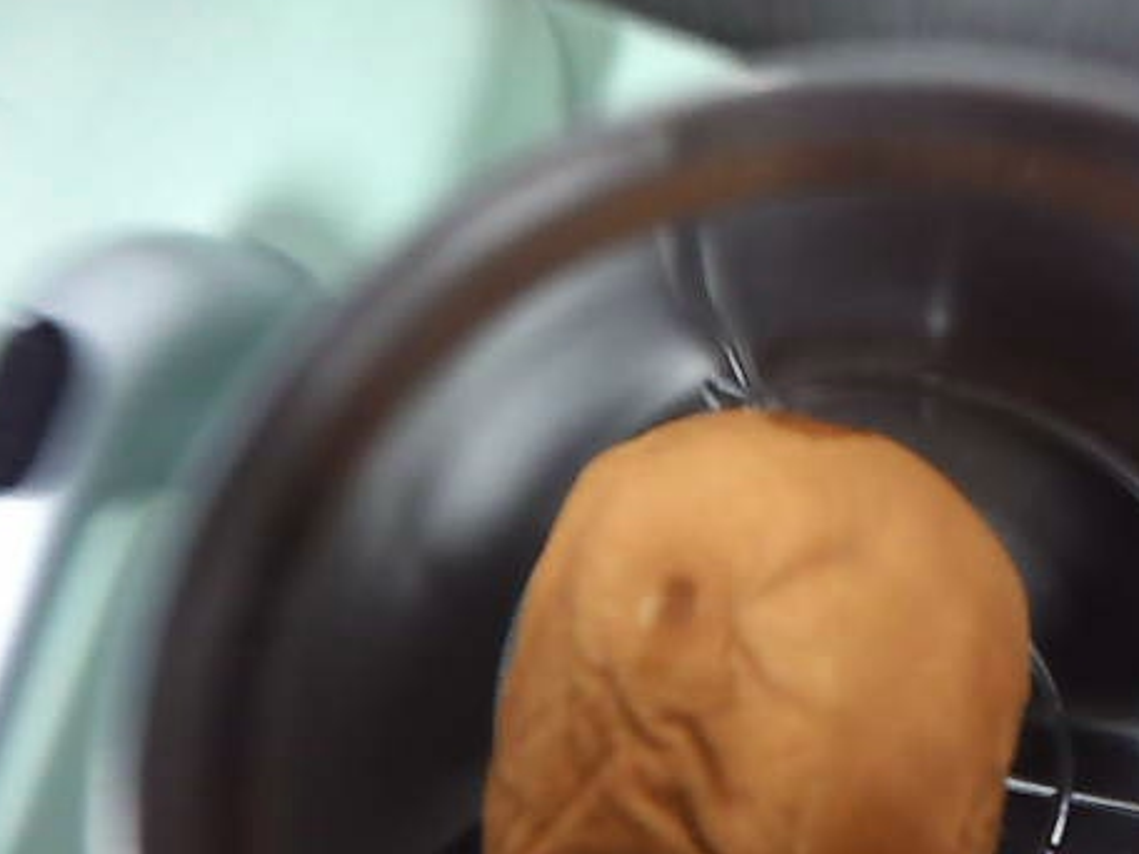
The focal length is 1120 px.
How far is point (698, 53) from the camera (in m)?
0.18
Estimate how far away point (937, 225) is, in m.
0.14
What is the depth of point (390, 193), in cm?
16.8
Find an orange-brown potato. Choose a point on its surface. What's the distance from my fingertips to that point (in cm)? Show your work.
Where the fingertips would meet: pixel (721, 843), depth ≈ 12.3 cm
Orange-brown potato: pixel (768, 687), depth ≈ 8.5 cm
Ahead = object depth - fingertip depth = 8.5 - 12.3 = -3.8 cm
Right of the fingertips ≈ 0.3 cm
Down from the fingertips ≈ -2.1 cm
Distance = sqrt(ahead^2 + right^2 + down^2) = sqrt((-3.8)^2 + 0.3^2 + (-2.1)^2) = 4.4 cm
